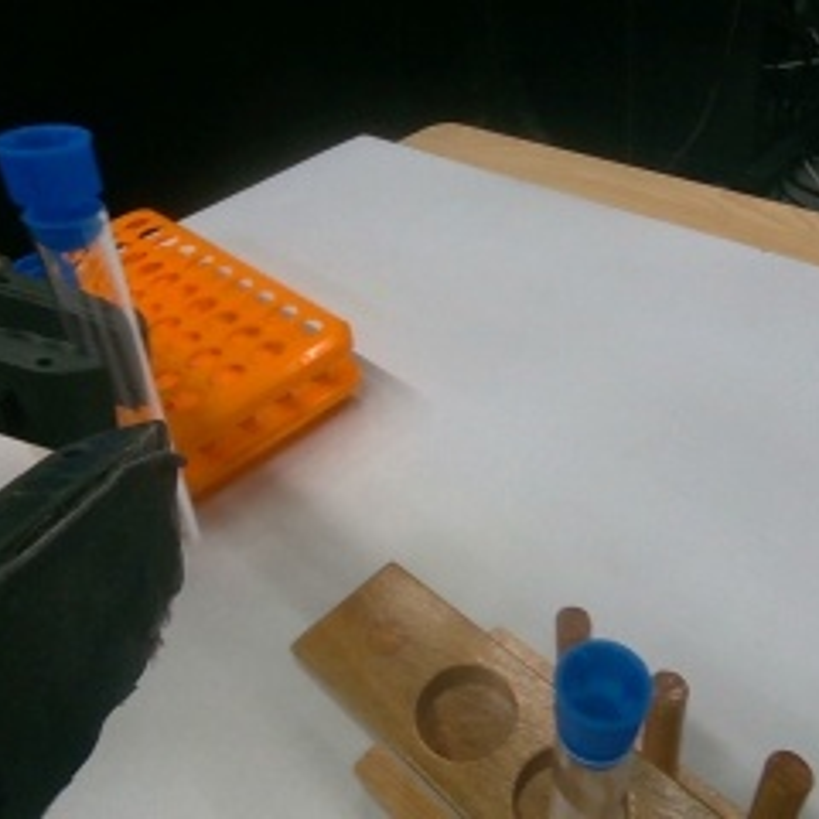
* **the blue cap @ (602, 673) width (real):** 1.5 centimeters.
